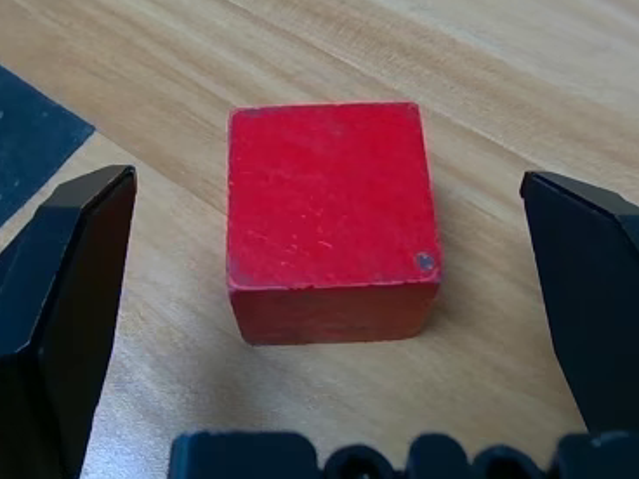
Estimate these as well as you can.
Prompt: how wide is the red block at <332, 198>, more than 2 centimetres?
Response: Yep.

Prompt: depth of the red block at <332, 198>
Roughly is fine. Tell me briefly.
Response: In camera coordinates, the red block at <332, 198> has a depth of 13 centimetres.

